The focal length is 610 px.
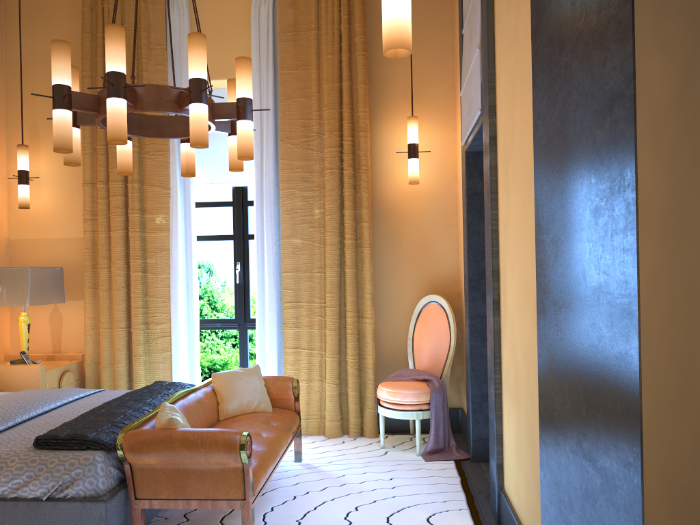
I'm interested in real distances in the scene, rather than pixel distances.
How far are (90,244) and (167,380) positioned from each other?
131 cm

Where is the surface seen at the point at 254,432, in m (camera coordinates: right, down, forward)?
(-0.57, 0.93, 3.60)

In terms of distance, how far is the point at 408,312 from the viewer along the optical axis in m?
5.05

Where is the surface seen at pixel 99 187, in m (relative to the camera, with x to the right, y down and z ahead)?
(-2.07, -0.72, 5.01)

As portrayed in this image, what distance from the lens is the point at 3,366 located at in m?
4.58

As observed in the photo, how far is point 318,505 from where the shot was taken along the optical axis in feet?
11.4

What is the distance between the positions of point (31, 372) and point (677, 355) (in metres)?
4.80

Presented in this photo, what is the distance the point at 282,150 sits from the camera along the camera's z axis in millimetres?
4967

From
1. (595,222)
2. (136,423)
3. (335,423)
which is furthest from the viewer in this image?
(335,423)

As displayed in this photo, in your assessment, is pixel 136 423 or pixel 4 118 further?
pixel 4 118

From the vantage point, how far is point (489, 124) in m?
3.15

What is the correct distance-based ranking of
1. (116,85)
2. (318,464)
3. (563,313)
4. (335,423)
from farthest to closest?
(335,423), (318,464), (116,85), (563,313)

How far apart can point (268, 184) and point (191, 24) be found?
1.58 meters

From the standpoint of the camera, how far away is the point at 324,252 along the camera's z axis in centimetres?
496

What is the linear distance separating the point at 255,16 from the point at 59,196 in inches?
90.0

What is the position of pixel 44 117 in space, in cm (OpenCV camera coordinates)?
(-266, -137, 528)

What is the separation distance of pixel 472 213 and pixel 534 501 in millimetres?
2216

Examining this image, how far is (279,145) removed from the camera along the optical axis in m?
4.97

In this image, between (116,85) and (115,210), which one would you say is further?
(115,210)

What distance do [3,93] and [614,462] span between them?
586 cm

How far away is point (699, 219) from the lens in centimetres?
64

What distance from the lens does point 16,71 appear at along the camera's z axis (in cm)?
529
